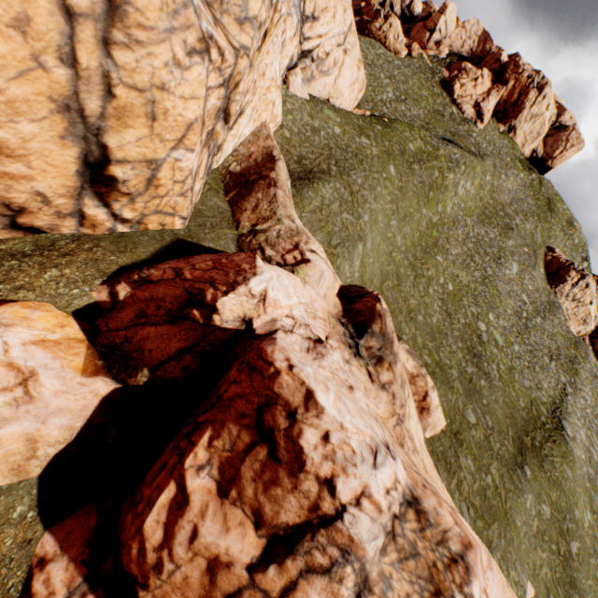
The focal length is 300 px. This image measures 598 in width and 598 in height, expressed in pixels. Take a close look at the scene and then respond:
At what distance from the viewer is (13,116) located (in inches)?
324

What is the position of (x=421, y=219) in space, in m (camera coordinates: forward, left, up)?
(34.00, -13.97, 9.08)

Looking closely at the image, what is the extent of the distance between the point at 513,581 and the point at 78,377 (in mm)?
26481

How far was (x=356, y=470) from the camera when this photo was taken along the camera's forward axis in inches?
356

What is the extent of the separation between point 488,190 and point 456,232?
1909cm

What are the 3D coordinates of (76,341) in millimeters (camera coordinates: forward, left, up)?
(10773, 8030, -1532)

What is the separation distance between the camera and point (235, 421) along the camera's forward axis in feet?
30.7

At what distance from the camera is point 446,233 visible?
37.4 m

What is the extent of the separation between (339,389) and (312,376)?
400 cm

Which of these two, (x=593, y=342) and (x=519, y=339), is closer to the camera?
(x=519, y=339)

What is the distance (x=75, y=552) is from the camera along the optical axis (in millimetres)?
8289

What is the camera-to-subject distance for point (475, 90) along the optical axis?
2388 inches

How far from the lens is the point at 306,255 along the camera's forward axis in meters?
18.1

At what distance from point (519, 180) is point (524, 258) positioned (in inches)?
881

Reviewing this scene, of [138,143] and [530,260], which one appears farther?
[530,260]

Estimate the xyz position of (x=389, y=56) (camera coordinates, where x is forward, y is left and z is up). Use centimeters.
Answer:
(5409, -1631, 4387)

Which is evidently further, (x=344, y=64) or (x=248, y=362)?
(x=344, y=64)

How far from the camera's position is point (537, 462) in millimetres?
26266

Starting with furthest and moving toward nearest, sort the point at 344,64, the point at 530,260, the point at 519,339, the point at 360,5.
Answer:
the point at 360,5
the point at 530,260
the point at 519,339
the point at 344,64

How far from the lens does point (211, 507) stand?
8.31 metres

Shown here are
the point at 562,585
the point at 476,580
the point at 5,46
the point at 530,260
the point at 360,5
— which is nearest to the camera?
the point at 5,46

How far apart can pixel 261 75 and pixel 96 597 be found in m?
24.2

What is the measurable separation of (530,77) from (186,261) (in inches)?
3190
